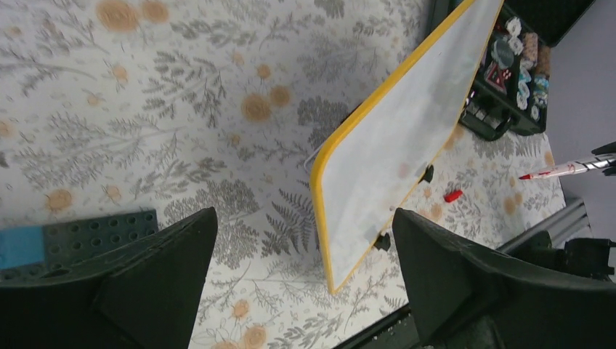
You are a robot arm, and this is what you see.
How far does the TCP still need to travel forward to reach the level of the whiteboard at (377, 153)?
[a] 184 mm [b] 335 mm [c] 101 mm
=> [c]
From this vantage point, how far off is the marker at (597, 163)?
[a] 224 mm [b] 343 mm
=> [a]
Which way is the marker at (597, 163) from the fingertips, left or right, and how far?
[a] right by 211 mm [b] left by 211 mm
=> [a]
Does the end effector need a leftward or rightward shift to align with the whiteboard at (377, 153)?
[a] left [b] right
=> [b]
